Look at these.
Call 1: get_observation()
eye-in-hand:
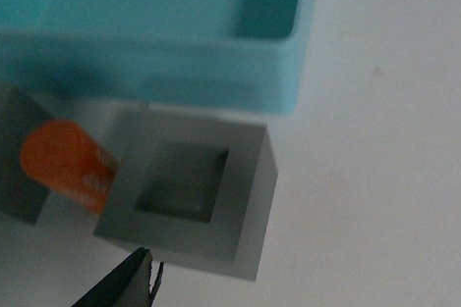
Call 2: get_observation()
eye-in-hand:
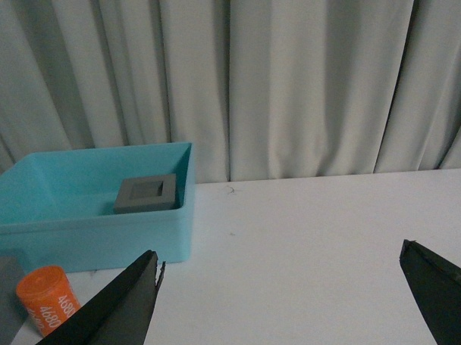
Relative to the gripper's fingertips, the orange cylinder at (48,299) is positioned 22 cm to the left, 20 cm down and 14 cm forward.
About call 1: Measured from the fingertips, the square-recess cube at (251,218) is 14 cm away.
